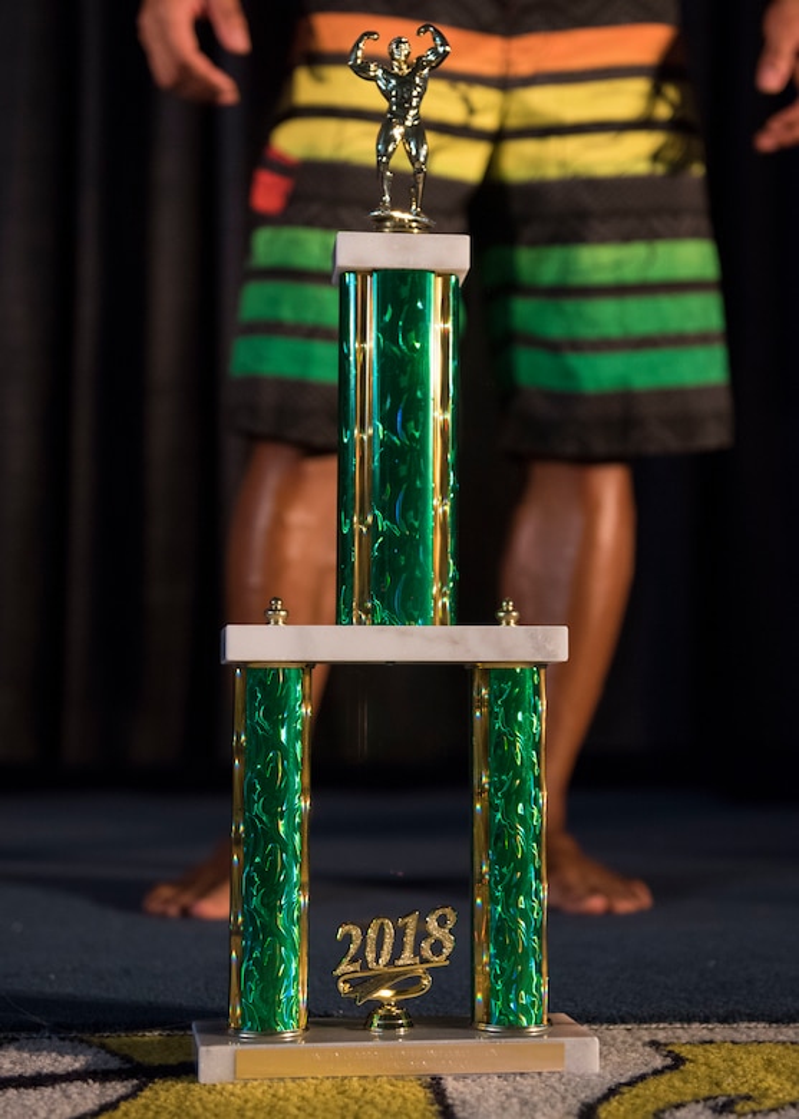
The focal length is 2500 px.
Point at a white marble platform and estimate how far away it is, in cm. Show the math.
Position in the image: (392, 1052)
Endpoints: (197, 1055), (598, 1049)
Size in pixels = sqrt((598 - 197)^2 + (1055 - 1049)^2) = 401 px
True size: about 25.2 cm
Depth = focal length * true size / size in pixels = 2500 * 25.2 / 401 = 157.1 cm
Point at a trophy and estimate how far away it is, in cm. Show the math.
Position in the image: (395, 634)
Endpoints: (388, 1072), (402, 39)
Size in pixels = sqrt((402 - 388)^2 + (1072 - 39)^2) = 1033 px
True size: about 66.2 cm
Depth = focal length * true size / size in pixels = 2500 * 66.2 / 1033 = 160.2 cm
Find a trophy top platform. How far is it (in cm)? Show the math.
Position in the image: (395, 644)
Endpoints: (223, 644), (567, 644)
Size in pixels = 567 - 223 = 344 px
True size: about 21.7 cm
Depth = focal length * true size / size in pixels = 2500 * 21.7 / 344 = 157.7 cm
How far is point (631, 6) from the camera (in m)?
2.272
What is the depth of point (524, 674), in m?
1.613
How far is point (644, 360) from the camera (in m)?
2.281
